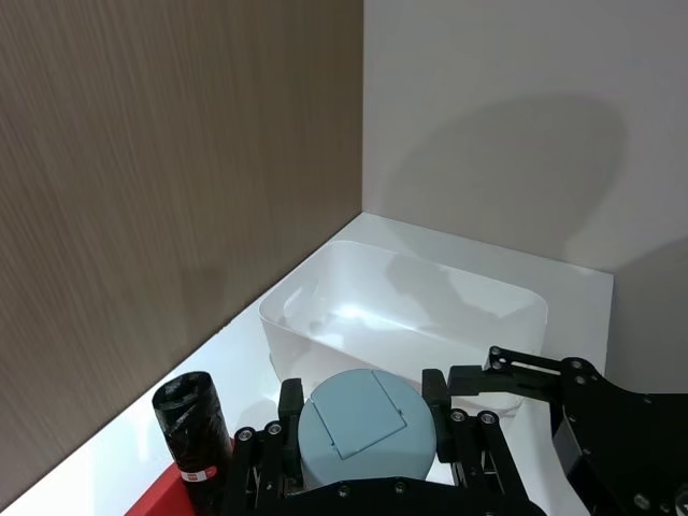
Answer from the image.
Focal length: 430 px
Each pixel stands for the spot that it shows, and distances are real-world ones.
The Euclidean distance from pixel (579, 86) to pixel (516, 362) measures 565 mm.
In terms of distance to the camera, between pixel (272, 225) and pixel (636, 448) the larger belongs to pixel (272, 225).
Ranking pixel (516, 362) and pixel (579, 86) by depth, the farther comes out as pixel (579, 86).
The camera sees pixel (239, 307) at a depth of 660 mm.
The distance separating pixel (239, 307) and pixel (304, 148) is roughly 276 mm.
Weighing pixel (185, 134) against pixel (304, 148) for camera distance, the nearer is pixel (185, 134).
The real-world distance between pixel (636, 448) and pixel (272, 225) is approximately 559 mm.
